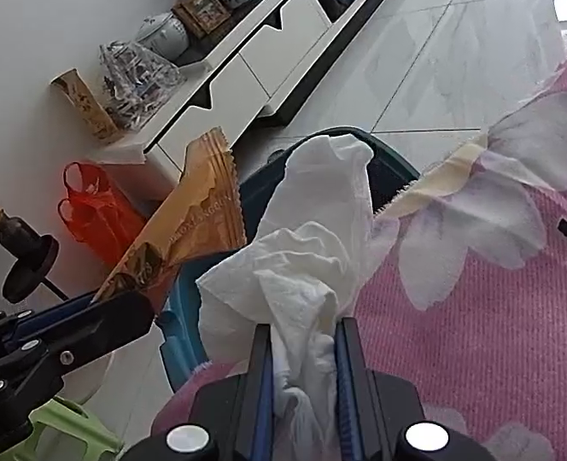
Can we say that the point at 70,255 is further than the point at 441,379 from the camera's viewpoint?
Yes

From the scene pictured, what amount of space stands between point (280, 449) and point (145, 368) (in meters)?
1.45

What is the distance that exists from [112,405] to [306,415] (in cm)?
148.6

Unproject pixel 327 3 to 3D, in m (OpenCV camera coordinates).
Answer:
(0.175, -0.921, 1.992)

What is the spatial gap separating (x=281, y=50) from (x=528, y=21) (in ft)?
2.97

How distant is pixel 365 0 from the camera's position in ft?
7.10

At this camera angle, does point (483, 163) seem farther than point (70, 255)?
No

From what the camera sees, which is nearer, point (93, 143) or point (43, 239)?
point (43, 239)

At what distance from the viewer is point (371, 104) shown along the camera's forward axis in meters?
1.72

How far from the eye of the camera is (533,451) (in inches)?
5.09

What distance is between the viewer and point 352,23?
2140 millimetres

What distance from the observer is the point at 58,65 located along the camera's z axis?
1.65 m

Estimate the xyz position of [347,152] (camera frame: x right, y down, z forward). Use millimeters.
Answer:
(18, -22, 147)

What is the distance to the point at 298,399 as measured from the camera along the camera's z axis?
102mm

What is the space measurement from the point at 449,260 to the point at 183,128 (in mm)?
1526

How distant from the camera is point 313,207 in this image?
0.14 metres

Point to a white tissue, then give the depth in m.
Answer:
(297, 270), 0.123 m

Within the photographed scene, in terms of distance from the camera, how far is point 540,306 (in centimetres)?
15.8
